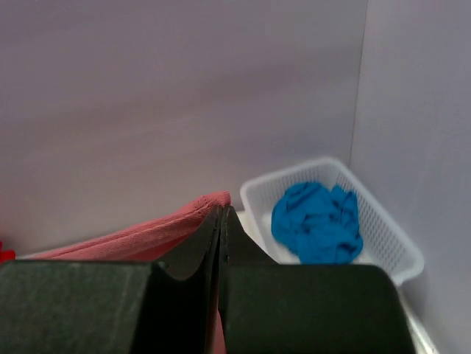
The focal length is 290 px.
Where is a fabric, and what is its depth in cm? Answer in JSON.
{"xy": [314, 219], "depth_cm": 65.8}
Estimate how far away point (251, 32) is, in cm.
51.9
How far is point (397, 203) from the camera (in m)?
0.561
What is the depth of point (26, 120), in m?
0.569
